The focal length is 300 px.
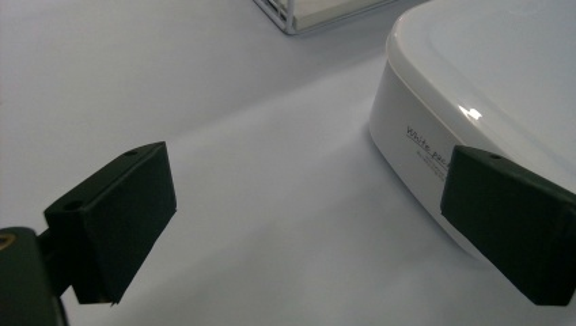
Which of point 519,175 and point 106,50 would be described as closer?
point 519,175

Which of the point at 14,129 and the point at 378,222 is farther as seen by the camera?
the point at 14,129

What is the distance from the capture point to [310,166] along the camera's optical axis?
160 millimetres

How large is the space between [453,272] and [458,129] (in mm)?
65

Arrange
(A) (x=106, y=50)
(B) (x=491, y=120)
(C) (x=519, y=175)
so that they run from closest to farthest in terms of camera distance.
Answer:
1. (C) (x=519, y=175)
2. (B) (x=491, y=120)
3. (A) (x=106, y=50)

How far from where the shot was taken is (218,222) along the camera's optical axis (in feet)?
0.470

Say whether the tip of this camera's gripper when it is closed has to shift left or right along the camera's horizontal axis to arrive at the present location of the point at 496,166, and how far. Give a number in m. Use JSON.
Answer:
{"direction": "right", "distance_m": 0.044}

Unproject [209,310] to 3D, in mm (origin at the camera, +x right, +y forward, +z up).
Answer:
(-33, 123, -62)

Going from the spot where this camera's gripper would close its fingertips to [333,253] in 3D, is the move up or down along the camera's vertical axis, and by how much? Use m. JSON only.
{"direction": "down", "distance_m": 0.040}

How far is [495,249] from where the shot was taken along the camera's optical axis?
0.250 ft

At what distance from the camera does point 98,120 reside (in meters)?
0.175

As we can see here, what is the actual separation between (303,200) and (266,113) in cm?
6.1

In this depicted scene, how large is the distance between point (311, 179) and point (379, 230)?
42 mm

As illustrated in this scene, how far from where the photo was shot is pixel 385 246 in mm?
137

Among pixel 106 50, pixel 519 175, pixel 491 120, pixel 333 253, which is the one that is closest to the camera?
pixel 519 175

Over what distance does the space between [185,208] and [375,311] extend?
0.099 metres

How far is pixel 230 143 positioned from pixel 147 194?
3.47 inches

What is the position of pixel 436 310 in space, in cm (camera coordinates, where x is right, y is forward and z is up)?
(6.2, 12.3, -6.2)

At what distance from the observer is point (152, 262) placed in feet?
0.436

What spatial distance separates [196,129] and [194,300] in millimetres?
92

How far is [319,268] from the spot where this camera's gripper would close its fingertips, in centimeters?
5.0

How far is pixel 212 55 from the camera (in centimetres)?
20.4

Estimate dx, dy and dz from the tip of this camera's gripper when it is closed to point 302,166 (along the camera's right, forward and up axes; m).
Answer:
(-0.002, 0.048, 0.000)

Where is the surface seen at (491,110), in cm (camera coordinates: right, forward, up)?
(7.6, 10.9, 2.0)

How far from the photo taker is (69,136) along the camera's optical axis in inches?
6.64

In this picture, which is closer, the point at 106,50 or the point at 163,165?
the point at 163,165

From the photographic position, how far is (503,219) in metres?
0.074
